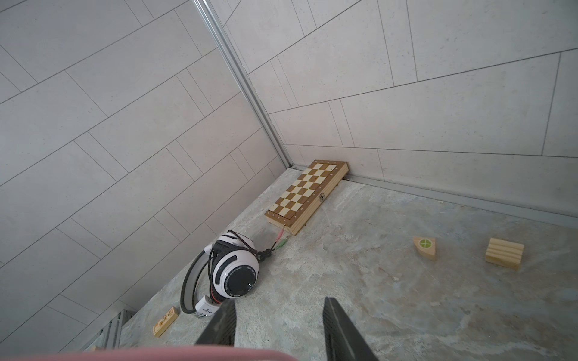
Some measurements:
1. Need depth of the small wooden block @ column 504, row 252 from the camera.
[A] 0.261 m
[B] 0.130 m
A
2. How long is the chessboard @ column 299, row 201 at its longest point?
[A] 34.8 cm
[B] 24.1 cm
B
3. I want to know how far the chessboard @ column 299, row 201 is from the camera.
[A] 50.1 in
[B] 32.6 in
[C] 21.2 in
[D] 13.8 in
C
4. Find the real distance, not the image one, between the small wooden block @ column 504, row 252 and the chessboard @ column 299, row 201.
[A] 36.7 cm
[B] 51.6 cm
A
